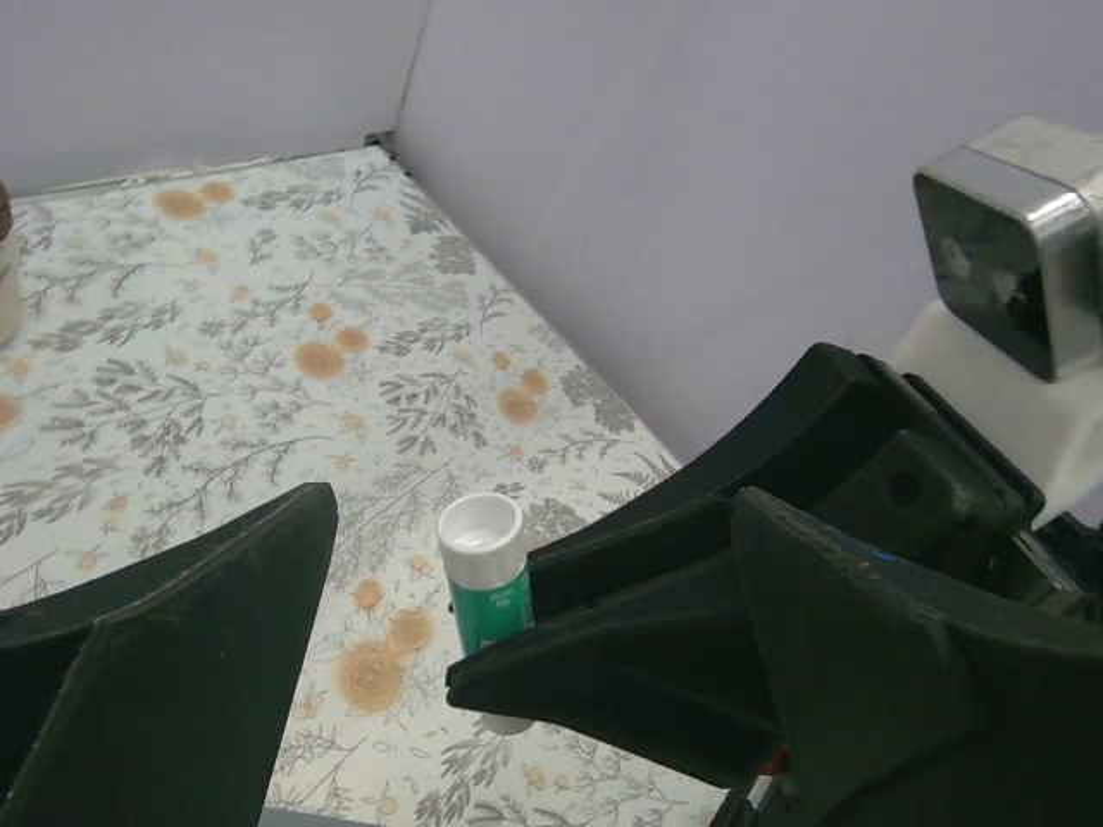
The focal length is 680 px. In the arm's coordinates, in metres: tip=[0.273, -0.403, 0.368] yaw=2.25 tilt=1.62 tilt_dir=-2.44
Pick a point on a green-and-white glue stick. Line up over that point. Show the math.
Green-and-white glue stick: pixel (479, 541)
Spot straight below the gripper: (522, 512)
Offset right in the picture ≈ -0.008 m
Offset up in the picture ≈ -0.009 m
Picture right, in the arm's axes = (cos(yaw), sin(yaw)) = (cos(2.25), sin(2.25)) = (-0.628, 0.778)
Picture up, in the arm's axes = (-sin(yaw), cos(yaw)) = (-0.778, -0.628)
Move = offset right × picture right + offset up × picture up = -0.008 × (-0.628, 0.778) + (-0.009) × (-0.778, -0.628) = (0.012, -0.001) m
New position = tip + move = (0.273, -0.403) + (0.012, -0.001) = (0.285, -0.404) m
Distance to move = √(0.012² + (-0.001)²) = 0.012 m
Lined up to begin with (within 0.02 m)? 0.012 < 0.02, so yes
